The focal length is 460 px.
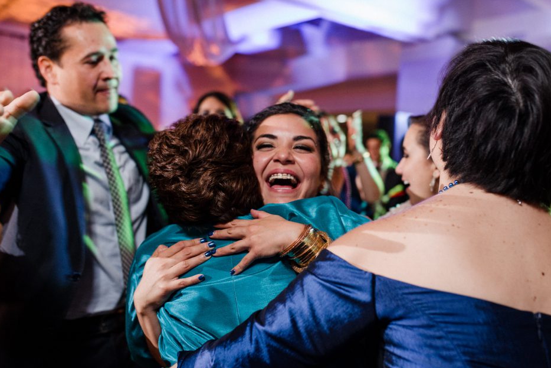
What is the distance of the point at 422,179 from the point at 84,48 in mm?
1633

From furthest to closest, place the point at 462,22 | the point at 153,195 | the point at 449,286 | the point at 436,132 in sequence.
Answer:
the point at 462,22 > the point at 153,195 > the point at 436,132 > the point at 449,286

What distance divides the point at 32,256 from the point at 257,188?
895 mm

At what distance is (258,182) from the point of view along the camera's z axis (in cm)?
145

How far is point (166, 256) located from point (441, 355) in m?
0.77

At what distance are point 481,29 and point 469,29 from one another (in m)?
0.17

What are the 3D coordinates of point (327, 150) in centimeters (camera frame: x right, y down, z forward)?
(20, -13, 179)

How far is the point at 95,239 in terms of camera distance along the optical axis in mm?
1887

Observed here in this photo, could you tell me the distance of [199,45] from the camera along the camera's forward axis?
4.79 m

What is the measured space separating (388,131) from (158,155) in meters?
6.47

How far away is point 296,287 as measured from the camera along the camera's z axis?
3.13ft

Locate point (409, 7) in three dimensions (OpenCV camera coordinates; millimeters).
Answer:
(1845, -2425, 6321)

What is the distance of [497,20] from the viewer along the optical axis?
22.6ft

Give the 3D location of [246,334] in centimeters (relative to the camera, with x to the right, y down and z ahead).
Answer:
(-6, 32, 97)

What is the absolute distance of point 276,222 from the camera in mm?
1260

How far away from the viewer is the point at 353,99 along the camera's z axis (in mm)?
8419

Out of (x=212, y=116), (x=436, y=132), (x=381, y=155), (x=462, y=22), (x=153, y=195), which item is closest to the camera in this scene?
(x=436, y=132)

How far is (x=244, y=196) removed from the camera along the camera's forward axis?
1372 millimetres

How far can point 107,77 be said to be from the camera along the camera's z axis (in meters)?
2.04

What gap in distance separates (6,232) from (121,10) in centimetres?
540

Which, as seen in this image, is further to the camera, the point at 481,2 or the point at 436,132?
the point at 481,2

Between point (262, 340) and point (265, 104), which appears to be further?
point (265, 104)

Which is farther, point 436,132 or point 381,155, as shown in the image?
point 381,155
